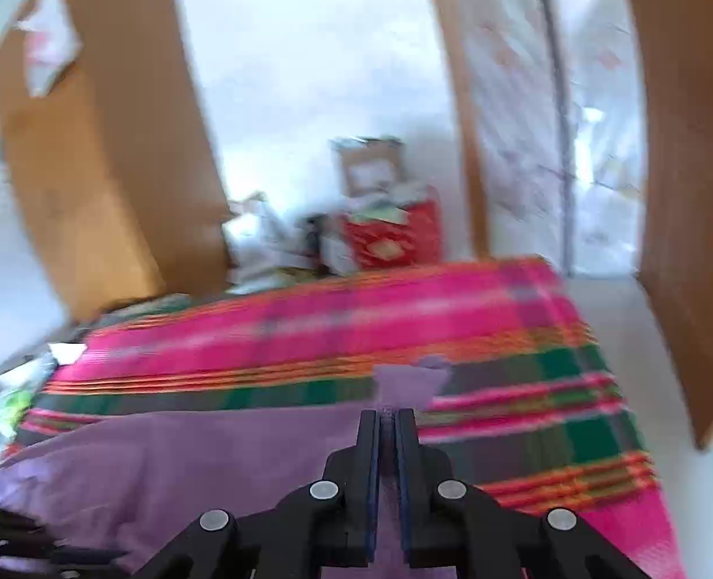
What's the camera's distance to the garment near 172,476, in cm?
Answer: 20.4 centimetres
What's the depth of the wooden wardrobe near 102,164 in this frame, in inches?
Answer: 32.7 inches
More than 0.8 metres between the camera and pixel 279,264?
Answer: yes
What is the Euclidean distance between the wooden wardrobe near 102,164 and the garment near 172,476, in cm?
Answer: 104.3 centimetres
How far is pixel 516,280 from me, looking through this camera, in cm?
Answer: 35.7 centimetres
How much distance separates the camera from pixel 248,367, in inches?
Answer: 13.4 inches
